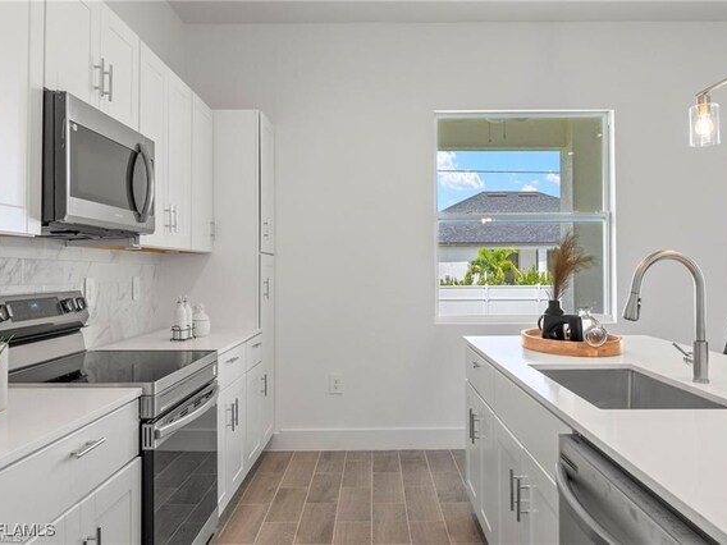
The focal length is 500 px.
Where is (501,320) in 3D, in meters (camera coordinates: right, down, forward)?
(1.00, 0.35, 3.59)

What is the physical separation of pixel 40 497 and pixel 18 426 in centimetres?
17

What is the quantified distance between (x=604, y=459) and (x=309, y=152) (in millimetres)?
2934

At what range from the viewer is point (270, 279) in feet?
11.2

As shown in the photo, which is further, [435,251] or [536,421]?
[435,251]

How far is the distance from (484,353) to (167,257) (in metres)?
2.10

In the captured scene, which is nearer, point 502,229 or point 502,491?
point 502,491

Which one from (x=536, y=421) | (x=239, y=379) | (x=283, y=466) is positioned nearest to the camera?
(x=536, y=421)

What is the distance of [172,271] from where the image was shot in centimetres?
314

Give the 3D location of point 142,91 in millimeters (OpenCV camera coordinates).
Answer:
(-979, -804, 2238)

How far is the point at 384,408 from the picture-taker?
3519 millimetres

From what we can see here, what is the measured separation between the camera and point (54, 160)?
1.56 meters

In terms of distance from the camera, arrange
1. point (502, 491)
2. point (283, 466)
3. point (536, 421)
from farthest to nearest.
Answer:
point (283, 466), point (502, 491), point (536, 421)

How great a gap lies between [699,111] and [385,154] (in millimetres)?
1944

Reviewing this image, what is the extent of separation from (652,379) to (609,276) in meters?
2.17

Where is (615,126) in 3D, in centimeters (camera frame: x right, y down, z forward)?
(180, -105, 353)

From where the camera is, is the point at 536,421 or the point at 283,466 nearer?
the point at 536,421

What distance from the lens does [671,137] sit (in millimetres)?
3510

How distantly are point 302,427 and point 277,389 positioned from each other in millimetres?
322

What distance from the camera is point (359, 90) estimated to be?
354 centimetres

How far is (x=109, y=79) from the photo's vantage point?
1.93 m

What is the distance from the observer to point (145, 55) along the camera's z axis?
2.27m

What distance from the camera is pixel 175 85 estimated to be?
8.53 ft
